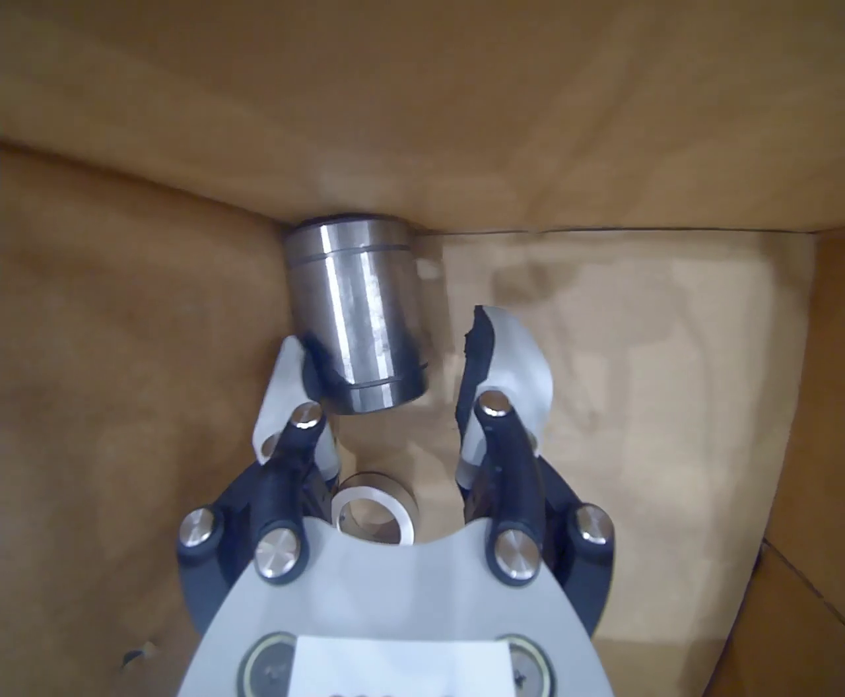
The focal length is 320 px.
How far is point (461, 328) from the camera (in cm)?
14.2
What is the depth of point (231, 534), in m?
0.068
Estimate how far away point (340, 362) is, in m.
0.108
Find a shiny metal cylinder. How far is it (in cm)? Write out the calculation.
Pixel: (352, 317)
Endpoints: (345, 215), (369, 412)
Size in pixels = √((369 − 345)² + (412 − 215)²) = 198 px
True size ≈ 6.7 cm
Distance from the camera = focal length × true size ÷ size in pixels = 320 × 6.7 ÷ 198 = 10.8 cm
